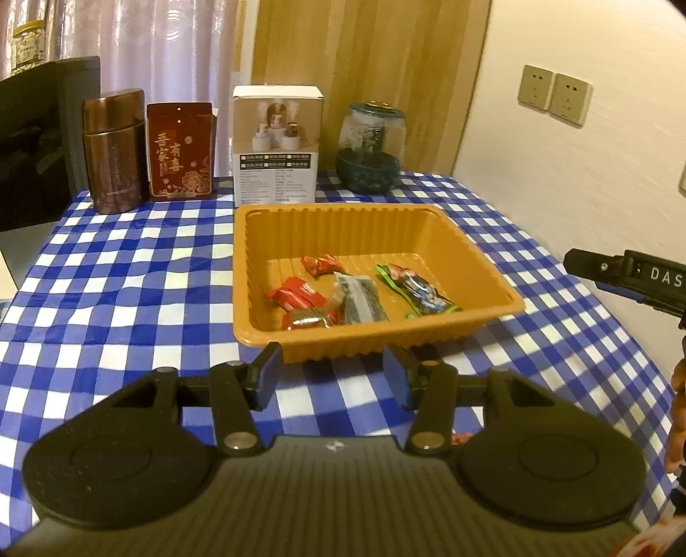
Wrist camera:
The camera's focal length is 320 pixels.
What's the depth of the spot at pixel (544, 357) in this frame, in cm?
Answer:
~31.3 centimeters
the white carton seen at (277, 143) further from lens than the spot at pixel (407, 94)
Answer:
no
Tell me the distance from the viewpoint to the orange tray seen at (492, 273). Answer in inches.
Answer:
~12.7 inches
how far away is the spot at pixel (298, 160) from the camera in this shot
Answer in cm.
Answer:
~48.0 centimeters
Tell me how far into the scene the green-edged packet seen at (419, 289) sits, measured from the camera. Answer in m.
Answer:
~0.352 meters
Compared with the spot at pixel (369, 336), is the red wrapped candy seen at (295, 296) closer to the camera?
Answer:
no
